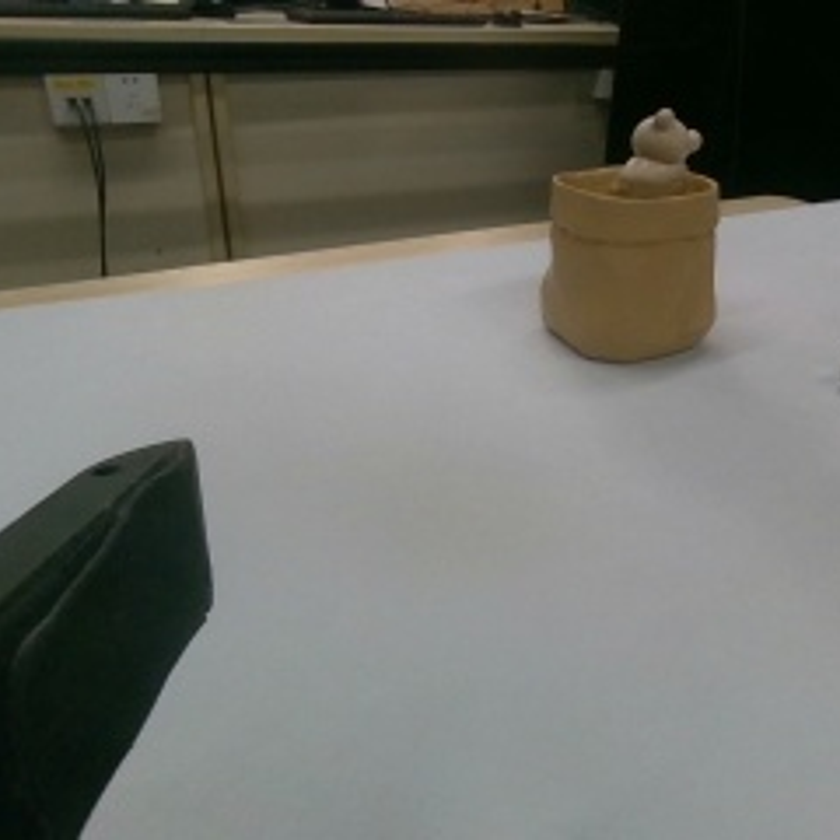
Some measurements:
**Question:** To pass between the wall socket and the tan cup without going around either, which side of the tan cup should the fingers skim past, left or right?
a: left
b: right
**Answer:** a

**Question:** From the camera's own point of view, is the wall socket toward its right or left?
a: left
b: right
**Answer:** a

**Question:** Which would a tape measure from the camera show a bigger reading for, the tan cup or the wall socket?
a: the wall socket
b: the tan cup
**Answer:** a

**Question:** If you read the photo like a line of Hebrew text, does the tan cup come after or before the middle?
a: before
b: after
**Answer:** a

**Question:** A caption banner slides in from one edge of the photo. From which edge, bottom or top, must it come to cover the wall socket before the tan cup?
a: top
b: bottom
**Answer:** a

